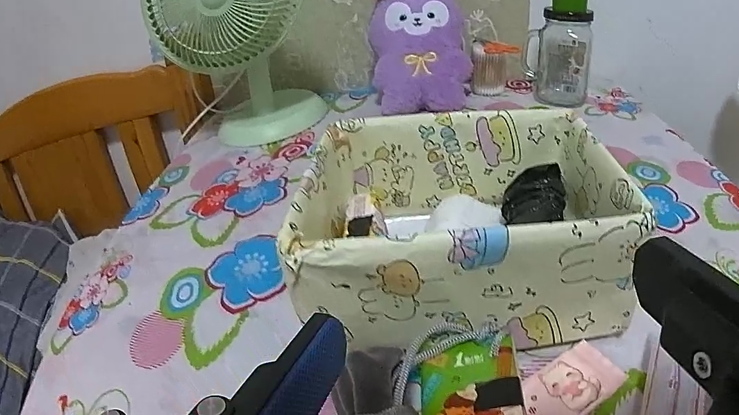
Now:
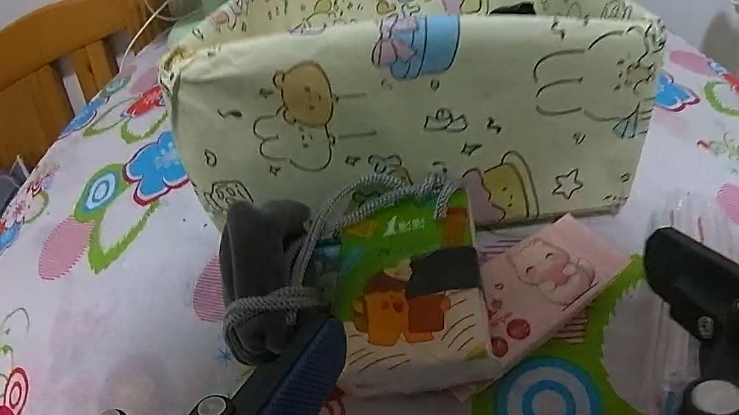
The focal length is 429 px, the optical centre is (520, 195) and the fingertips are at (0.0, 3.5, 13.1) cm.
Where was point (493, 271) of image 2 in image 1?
[529, 387]
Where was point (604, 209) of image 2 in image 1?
[610, 334]
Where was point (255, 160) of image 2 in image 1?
[358, 314]
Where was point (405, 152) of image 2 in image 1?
[468, 310]
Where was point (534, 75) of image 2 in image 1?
[560, 261]
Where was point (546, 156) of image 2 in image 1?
[568, 306]
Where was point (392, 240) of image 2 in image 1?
[461, 370]
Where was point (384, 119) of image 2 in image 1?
[455, 291]
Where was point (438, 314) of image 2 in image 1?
out of view
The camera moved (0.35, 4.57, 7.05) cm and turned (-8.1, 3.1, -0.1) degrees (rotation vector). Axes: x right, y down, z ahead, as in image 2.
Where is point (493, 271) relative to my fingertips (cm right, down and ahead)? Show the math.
Match in image 1: (529, 387)
Lens distortion: too large to triangulate
Depth by eye ≈ 17.0 cm
Right of the camera = (x − centre x) × depth / focal length = (493 − 520) × 17.0 / 429 = -1.1 cm
Down from the camera = (y − centre y) × depth / focal length = (271 − 195) × 17.0 / 429 = 3.0 cm
Offset = (right, down, depth) − fingertips = (-1.1, 3.0, 17.0) − (0.0, 3.5, 13.1) = (-1.1, -0.5, 3.9) cm
Between the fingers? no
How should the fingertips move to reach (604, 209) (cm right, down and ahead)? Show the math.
Match in image 1: (610, 334)
Lens distortion: too large to triangulate
Depth by eye ≈ 20.8 cm
Right of the camera = (x − centre x) × depth / focal length = (604 − 520) × 20.8 / 429 = 4.1 cm
Down from the camera = (y − centre y) × depth / focal length = (209 − 195) × 20.8 / 429 = 0.7 cm
Offset = (right, down, depth) − fingertips = (4.1, 0.7, 20.8) − (0.0, 3.5, 13.1) = (4.1, -2.8, 7.7) cm
Between the fingers? no
